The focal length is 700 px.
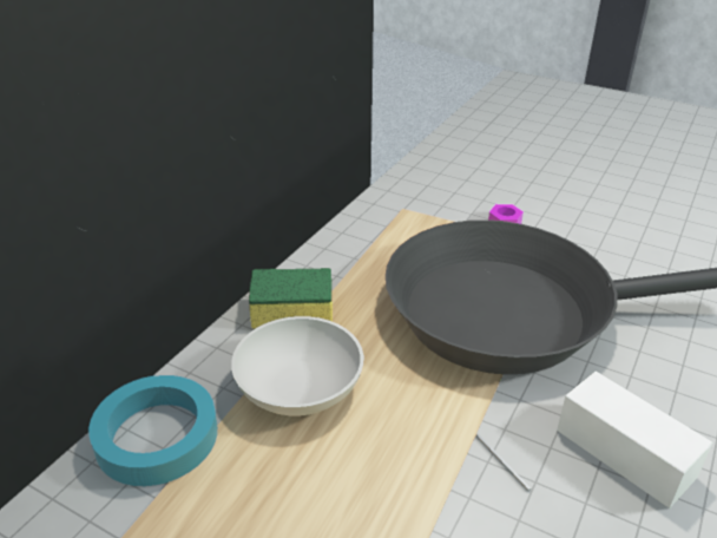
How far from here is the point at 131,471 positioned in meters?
0.57

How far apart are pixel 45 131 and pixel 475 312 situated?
55.6 cm

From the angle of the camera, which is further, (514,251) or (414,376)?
(514,251)

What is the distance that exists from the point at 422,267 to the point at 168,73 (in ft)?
1.59

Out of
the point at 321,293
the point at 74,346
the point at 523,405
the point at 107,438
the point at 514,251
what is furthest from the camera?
the point at 74,346

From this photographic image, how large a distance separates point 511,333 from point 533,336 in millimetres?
23

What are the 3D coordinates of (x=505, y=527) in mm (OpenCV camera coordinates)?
(115, 203, 550)

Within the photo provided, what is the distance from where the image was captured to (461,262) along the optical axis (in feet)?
2.74

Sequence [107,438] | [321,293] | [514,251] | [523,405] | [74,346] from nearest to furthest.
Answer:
[107,438] → [523,405] → [321,293] → [514,251] → [74,346]

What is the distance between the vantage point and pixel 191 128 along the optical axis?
1.08 meters

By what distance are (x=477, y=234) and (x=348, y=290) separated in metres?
0.17

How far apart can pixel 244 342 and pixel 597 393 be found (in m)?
0.32

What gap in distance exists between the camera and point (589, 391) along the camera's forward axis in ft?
2.00

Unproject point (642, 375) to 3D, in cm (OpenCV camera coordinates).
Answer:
(27.8, 10.5, 68.9)

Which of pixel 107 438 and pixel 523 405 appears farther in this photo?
pixel 523 405

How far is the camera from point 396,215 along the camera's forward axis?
3.054 feet

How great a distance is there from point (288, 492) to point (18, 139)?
0.54m

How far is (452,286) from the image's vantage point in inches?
31.39

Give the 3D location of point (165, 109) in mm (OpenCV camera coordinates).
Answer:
(-280, -232, 1021)

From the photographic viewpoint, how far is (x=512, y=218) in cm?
88.9

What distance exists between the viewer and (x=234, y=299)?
1.33m

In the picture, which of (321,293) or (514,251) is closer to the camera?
(321,293)

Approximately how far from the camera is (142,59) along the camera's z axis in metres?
0.95
